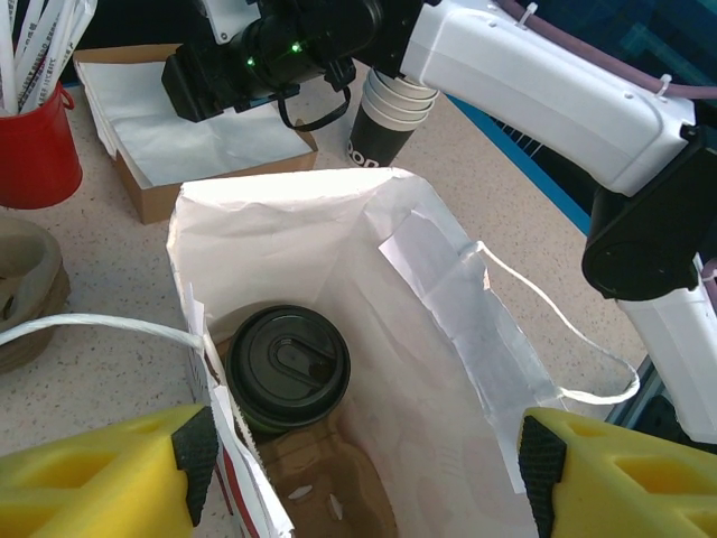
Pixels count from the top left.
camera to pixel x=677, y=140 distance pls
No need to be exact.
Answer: roughly 10 in
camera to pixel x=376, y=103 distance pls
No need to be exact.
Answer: roughly 20 in
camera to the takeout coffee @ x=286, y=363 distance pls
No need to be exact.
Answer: roughly 12 in
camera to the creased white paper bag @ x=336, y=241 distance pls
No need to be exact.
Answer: roughly 11 in
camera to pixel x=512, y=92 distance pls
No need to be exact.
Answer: roughly 11 in
